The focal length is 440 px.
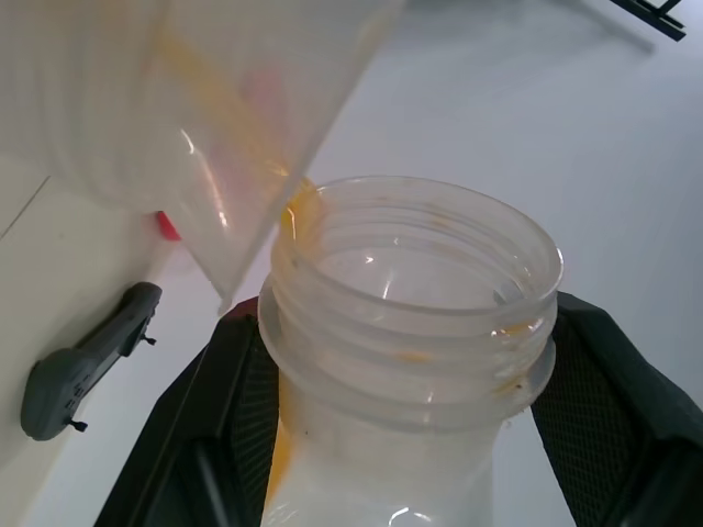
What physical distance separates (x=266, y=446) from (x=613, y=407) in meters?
0.054

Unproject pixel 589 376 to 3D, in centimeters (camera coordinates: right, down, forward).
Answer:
(3.9, 1.8, 6.8)

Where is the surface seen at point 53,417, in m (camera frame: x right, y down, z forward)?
(-0.247, 0.132, 0.359)

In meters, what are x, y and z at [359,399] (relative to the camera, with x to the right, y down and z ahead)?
(0.002, 0.021, 0.067)

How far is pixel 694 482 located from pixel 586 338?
2.3cm

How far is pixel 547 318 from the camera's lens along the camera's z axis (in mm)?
76

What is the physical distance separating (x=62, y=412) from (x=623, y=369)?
1.401 feet

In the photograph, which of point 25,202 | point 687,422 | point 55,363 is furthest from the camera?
point 55,363

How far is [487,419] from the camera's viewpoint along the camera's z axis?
6.9cm

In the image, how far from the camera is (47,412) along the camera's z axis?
355mm

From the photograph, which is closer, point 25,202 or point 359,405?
point 359,405

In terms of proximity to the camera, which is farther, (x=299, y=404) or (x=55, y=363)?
(x=55, y=363)

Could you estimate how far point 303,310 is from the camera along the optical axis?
6.9cm

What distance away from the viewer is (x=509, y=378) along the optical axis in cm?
7.0

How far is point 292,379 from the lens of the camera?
69mm

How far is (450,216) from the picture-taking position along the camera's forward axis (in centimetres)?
8.9

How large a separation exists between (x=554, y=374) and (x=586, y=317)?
0.011m

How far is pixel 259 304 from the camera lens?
0.076 m

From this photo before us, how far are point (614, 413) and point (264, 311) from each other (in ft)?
0.187

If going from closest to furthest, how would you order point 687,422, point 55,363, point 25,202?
point 687,422
point 25,202
point 55,363

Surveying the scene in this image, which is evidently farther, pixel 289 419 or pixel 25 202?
pixel 25 202

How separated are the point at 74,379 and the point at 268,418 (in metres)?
0.365

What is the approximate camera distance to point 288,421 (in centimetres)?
7.8
